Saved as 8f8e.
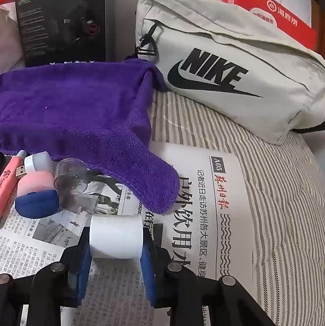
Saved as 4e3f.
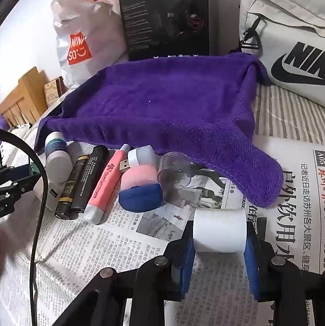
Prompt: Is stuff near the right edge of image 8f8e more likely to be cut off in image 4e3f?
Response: Yes

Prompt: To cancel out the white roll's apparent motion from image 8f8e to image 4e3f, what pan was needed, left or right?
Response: Right

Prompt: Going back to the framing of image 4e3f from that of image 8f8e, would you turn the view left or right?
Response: Left

